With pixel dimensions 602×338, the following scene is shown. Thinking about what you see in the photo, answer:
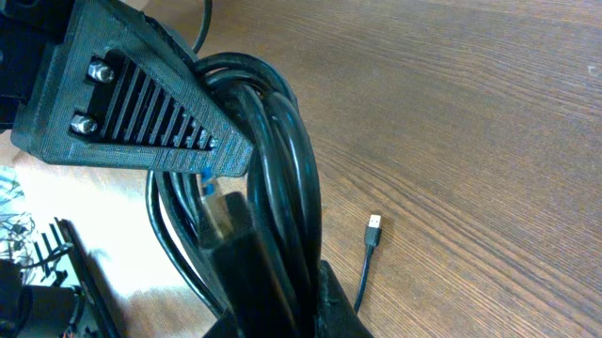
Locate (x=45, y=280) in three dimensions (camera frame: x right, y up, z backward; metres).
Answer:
(-0.377, -0.168, -0.451)

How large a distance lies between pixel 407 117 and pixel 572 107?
14.8cm

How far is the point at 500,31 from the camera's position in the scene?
1.142 feet

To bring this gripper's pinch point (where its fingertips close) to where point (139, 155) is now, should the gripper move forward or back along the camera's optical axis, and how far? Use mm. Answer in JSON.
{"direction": "forward", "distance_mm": 21}

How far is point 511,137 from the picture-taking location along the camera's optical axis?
0.297m

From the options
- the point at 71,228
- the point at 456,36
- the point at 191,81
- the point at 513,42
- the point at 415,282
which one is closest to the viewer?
the point at 191,81

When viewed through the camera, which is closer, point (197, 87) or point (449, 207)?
point (197, 87)

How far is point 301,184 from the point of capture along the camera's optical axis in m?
0.093

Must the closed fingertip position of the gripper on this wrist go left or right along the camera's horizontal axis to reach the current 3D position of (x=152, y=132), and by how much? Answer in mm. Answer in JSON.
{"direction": "left", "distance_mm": 56}

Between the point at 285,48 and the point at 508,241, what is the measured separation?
399 mm

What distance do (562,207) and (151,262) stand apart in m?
0.471

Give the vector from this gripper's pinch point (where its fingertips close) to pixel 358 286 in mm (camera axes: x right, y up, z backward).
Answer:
(59, -82, -204)

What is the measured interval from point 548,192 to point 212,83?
0.298 metres

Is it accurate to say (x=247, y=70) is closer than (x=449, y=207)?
Yes

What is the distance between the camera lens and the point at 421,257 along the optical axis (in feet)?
0.941

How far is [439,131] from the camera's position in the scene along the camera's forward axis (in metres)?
0.329

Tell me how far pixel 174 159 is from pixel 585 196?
0.321 m

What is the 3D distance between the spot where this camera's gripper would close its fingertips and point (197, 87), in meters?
0.077

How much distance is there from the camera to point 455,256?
27.5cm

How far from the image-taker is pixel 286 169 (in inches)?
3.72

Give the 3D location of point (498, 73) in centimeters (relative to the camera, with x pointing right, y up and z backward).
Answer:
(21.7, 10.2, -32.9)

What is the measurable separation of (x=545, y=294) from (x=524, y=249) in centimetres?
3.6

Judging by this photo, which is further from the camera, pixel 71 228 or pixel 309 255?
pixel 71 228

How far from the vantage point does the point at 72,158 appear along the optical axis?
112 mm

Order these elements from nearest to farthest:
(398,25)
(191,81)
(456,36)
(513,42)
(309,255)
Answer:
(309,255)
(191,81)
(513,42)
(456,36)
(398,25)

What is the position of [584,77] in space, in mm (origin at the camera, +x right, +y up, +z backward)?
(276, 87, -292)

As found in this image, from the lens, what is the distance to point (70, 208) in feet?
1.829
